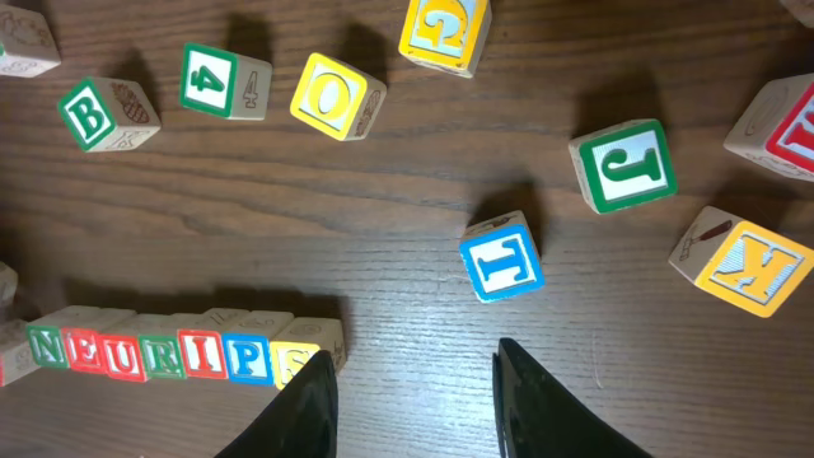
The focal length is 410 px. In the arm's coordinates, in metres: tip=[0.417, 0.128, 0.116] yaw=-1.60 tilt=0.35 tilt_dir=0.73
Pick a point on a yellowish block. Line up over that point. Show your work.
Yellowish block: pixel (312, 335)
Going straight down, the gripper lands at: (463, 253)
Gap right in the image ≈ -0.078 m
Gap up in the image ≈ -0.045 m
Image right, in the arm's axes = (cos(yaw), sin(yaw)) = (cos(-1.60), sin(-1.60)) = (-0.029, -1.000)
Image up, in the arm's axes = (-sin(yaw), cos(yaw)) = (1.000, -0.029)
Move = gap right × image right + gap up × image up = -0.078 × (-0.029, -1.000) + (-0.045) × (1.000, -0.029) = (-0.043, 0.079) m
New position = tip + move = (0.417, 0.128) + (-0.043, 0.079) = (0.374, 0.207) m
Distance to move = √((-0.043)² + 0.079²) = 0.090 m
Already lined up (within 0.02 m)? 0.090 ≥ 0.02, so no
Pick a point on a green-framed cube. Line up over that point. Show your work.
Green-framed cube: pixel (623, 164)
Going straight down, the gripper lands at: (463, 253)
Gap right in the image ≈ 0.065 m
Gap up in the image ≈ 0.047 m
Image right, in the arm's axes = (cos(yaw), sin(yaw)) = (cos(-1.60), sin(-1.60)) = (-0.029, -1.000)
Image up, in the arm's axes = (-sin(yaw), cos(yaw)) = (1.000, -0.029)
Move = gap right × image right + gap up × image up = 0.065 × (-0.029, -1.000) + 0.047 × (1.000, -0.029) = (0.045, -0.066) m
New position = tip + move = (0.417, 0.128) + (0.045, -0.066) = (0.462, 0.062) m
Distance to move = √(0.045² + (-0.066)²) = 0.080 m
Already lined up (within 0.02 m)? 0.080 ≥ 0.02, so no
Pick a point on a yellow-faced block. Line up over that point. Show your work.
Yellow-faced block: pixel (340, 94)
Going straight down, the gripper lands at: (463, 253)
Gap right in the image ≈ -0.051 m
Gap up in the image ≈ 0.077 m
Image right, in the arm's axes = (cos(yaw), sin(yaw)) = (cos(-1.60), sin(-1.60)) = (-0.029, -1.000)
Image up, in the arm's axes = (-sin(yaw), cos(yaw)) = (1.000, -0.029)
Move = gap right × image right + gap up × image up = -0.051 × (-0.029, -1.000) + 0.077 × (1.000, -0.029) = (0.078, 0.049) m
New position = tip + move = (0.417, 0.128) + (0.078, 0.049) = (0.495, 0.177) m
Distance to move = √(0.078² + 0.049²) = 0.092 m
Already lined up (within 0.02 m)? 0.092 ≥ 0.02, so no
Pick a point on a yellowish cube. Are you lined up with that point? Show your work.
Yellowish cube: pixel (742, 261)
Going straight down, the gripper lands at: (463, 253)
Gap right in the image ≈ 0.110 m
Gap up in the image ≈ 0.011 m
Image right, in the arm's axes = (cos(yaw), sin(yaw)) = (cos(-1.60), sin(-1.60)) = (-0.029, -1.000)
Image up, in the arm's axes = (-sin(yaw), cos(yaw)) = (1.000, -0.029)
Move = gap right × image right + gap up × image up = 0.110 × (-0.029, -1.000) + 0.011 × (1.000, -0.029) = (0.008, -0.110) m
New position = tip + move = (0.417, 0.128) + (0.008, -0.110) = (0.425, 0.018) m
Distance to move = √(0.008² + (-0.110)²) = 0.110 m
Lined up (within 0.02 m)? 0.110 ≥ 0.02, so no
